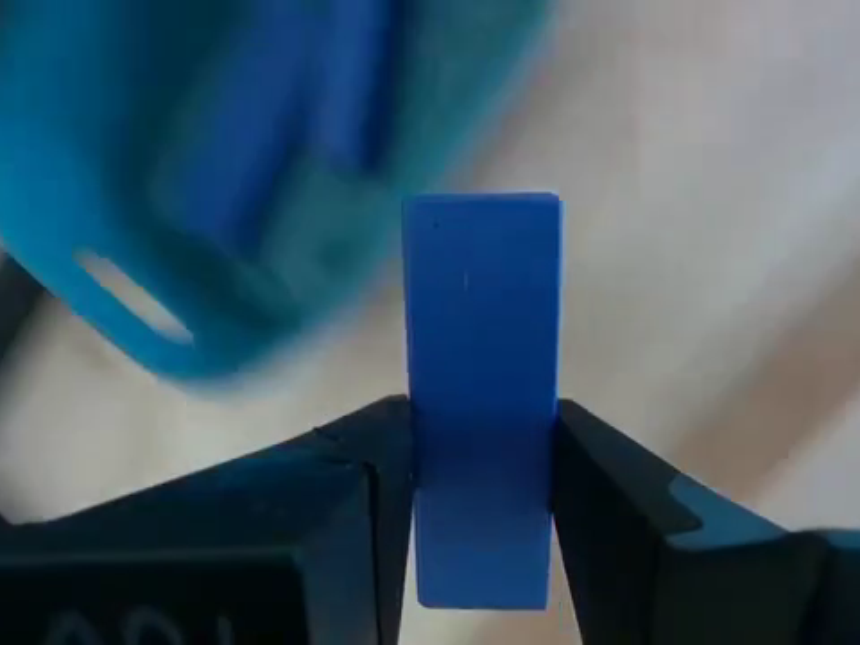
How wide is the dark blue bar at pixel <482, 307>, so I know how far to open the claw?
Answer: Around 0.9in
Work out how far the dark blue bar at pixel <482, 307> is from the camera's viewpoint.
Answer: Around 3.6in
